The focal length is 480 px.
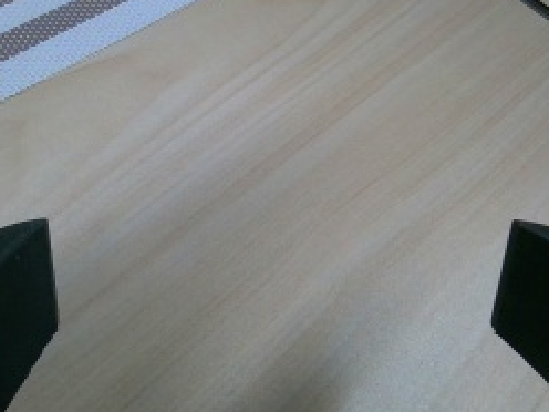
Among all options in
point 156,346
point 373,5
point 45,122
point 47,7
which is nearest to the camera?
point 156,346

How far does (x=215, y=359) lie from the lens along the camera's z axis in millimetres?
131

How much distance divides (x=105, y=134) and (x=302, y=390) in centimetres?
10.0

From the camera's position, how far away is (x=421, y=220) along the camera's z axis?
0.166 metres

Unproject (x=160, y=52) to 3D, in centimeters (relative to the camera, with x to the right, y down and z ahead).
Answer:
(-4.2, -5.7, 17.4)

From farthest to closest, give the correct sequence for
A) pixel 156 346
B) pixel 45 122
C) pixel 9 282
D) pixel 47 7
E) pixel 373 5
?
pixel 373 5, pixel 47 7, pixel 45 122, pixel 156 346, pixel 9 282

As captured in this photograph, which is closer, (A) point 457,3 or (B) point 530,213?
(B) point 530,213

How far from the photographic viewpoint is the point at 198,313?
5.31 inches

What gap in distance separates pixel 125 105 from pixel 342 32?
95mm

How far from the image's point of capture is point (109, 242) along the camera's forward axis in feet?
0.453

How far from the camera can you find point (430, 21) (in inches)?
8.40

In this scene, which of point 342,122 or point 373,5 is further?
point 373,5

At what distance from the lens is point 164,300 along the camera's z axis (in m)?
0.134

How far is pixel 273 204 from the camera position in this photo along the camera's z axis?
0.512ft

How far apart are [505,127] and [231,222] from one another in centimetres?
11.7

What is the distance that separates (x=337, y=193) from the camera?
16.3 cm

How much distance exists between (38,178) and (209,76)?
7.0 cm

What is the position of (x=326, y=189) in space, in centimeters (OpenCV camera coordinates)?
(1.7, -0.6, 16.3)

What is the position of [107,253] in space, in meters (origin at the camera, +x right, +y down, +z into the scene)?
(-0.049, 0.014, 0.137)

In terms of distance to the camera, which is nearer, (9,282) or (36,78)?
(9,282)

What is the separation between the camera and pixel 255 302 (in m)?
0.140

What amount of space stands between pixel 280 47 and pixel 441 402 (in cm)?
13.4

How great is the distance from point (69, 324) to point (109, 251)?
0.076ft
